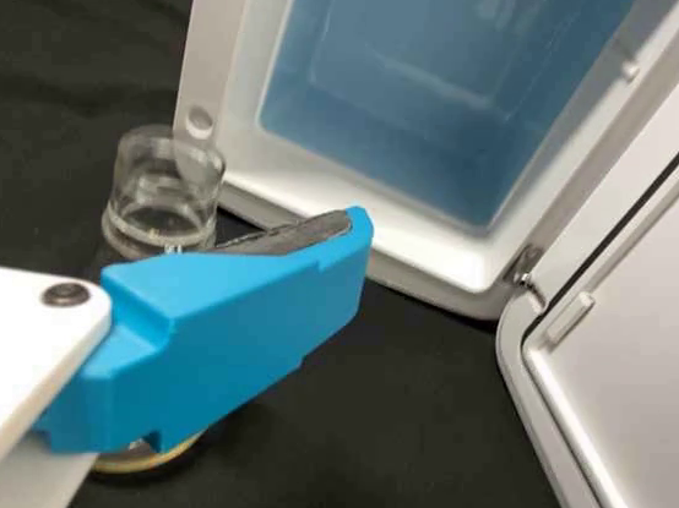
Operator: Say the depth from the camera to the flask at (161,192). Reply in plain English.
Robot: It's 17 centimetres away.
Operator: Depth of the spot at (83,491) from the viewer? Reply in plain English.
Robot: Around 22 centimetres.
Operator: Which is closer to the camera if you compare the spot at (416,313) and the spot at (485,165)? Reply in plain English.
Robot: Looks like the spot at (416,313).
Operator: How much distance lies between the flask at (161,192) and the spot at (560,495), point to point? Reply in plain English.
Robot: Looks like 26 centimetres.
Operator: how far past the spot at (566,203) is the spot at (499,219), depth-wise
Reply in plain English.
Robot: 9 centimetres behind.
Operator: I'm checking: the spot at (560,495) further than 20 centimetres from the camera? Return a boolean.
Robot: true
